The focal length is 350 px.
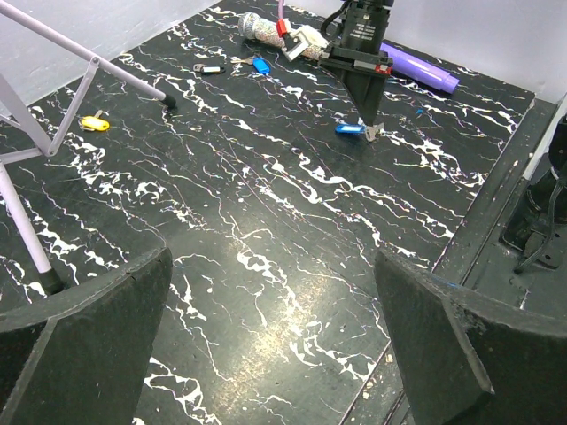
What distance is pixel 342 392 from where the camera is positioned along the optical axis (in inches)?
13.68

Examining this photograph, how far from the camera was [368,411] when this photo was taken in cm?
34.0

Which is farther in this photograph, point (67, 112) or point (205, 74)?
point (205, 74)

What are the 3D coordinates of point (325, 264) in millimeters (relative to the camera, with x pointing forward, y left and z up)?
(429, -60, -60)

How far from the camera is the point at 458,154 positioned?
1.743 ft

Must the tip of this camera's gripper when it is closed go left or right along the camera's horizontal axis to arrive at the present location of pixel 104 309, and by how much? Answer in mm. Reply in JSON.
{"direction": "left", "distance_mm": 44}

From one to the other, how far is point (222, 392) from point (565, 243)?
1.483 ft

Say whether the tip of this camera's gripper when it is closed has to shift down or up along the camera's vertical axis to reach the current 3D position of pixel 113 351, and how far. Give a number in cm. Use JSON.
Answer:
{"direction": "down", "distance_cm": 2.0}

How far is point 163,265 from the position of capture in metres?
0.139

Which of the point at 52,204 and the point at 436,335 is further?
the point at 52,204

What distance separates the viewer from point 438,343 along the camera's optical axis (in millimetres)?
93

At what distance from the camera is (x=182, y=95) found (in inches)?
24.55

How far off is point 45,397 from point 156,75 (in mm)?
688

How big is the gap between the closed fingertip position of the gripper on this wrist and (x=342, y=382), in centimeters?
26.4

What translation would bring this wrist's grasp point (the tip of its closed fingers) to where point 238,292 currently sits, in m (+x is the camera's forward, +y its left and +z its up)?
(0.260, 0.043, -0.073)

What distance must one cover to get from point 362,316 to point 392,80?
457mm

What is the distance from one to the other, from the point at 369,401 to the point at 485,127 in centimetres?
47.1

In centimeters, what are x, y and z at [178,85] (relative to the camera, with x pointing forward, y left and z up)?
(64.0, 18.2, 24.1)

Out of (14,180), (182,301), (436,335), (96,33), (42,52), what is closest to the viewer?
(436,335)

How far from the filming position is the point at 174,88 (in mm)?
634

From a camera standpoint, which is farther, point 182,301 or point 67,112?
point 67,112

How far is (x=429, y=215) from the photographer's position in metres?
0.468

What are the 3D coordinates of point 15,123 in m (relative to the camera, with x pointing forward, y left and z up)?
(0.479, 0.365, 0.128)

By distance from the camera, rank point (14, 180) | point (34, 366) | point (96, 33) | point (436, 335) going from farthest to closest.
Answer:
point (96, 33)
point (14, 180)
point (436, 335)
point (34, 366)

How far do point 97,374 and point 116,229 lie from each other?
0.410 m

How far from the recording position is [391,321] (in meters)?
0.130

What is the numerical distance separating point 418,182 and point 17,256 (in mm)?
551
